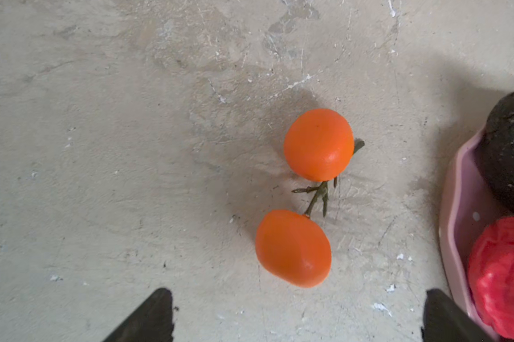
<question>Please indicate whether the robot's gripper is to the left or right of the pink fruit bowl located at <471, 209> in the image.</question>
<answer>left</answer>
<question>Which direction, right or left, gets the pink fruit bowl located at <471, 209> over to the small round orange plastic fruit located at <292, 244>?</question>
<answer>left</answer>
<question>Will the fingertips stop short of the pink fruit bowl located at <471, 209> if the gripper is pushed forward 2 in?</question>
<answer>yes</answer>
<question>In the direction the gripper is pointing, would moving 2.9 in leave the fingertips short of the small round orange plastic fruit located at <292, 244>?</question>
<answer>no</answer>
